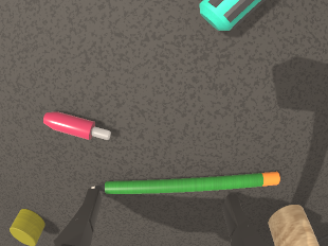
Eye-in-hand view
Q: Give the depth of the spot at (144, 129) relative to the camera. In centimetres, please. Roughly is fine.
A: roughly 12 centimetres
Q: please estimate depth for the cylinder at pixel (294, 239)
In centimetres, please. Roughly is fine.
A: roughly 12 centimetres
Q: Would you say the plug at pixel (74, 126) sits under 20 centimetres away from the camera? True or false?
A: true
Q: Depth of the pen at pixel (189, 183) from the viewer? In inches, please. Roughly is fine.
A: roughly 5 inches
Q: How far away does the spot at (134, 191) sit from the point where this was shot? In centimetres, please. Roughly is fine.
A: roughly 13 centimetres
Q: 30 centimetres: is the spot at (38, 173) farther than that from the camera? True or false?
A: false
